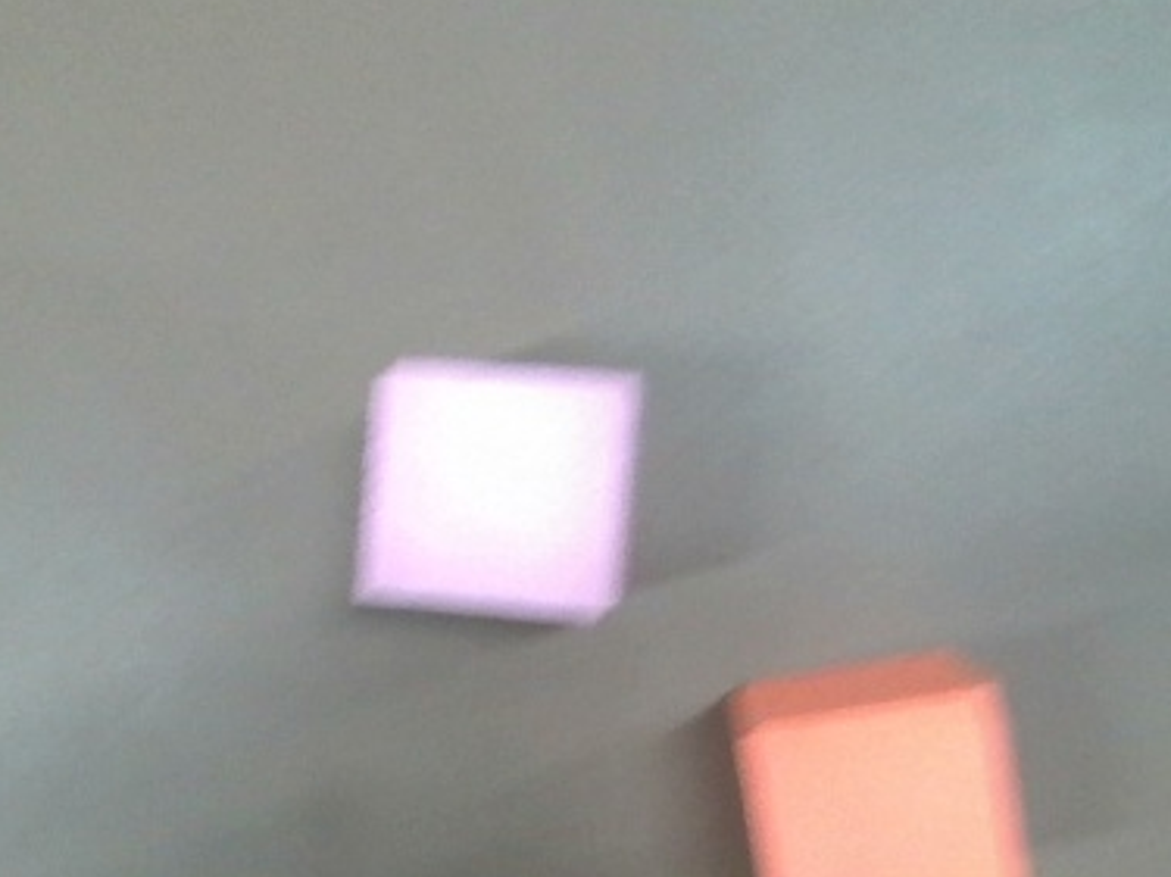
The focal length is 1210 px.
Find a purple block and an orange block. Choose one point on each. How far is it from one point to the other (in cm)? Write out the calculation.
Purple block: pixel (498, 469), depth ≈ 30.2 cm
Orange block: pixel (879, 766), depth ≈ 29.6 cm
Difference in the image plane ≈ 11.9 cm
Depth difference = 30.2 - 29.6 = 0.6 cm
Straight-line distance = √(difference in the image plane² + depth difference²) = √(11.9² + 0.6²) = 11.9 cm
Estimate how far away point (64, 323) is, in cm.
37.9
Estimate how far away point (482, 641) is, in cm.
36.7
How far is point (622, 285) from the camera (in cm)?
35.6
